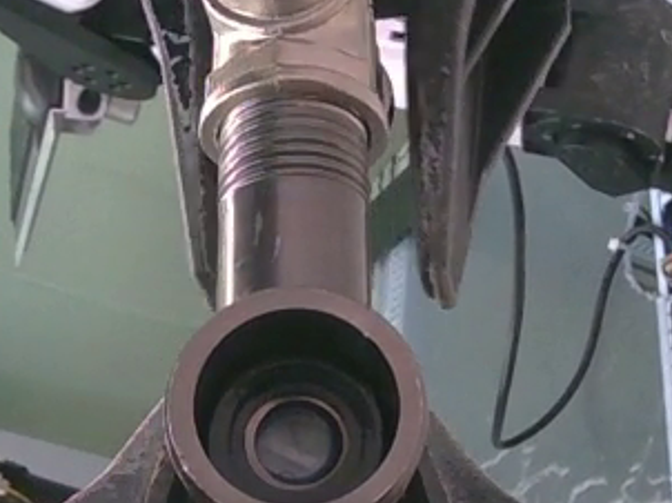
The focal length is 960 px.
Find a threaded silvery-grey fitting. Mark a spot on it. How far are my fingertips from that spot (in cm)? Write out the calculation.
Where the fingertips would meet: pixel (302, 417), depth ≈ 14.9 cm
Threaded silvery-grey fitting: pixel (294, 101), depth ≈ 12.5 cm
Ahead = object depth − fingertip depth = 12.5 − 14.9 = -2.4 cm
Right of the fingertips ≈ -0.1 cm
Down from the fingertips ≈ -4.4 cm
Straight-line distance = √(ahead² + right² + down²) = √((-2.4)² + (-0.1)² + (-4.4)²) = 5.0 cm
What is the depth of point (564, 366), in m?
0.63
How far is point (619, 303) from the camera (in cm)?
59.4
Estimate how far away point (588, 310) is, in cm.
62.4
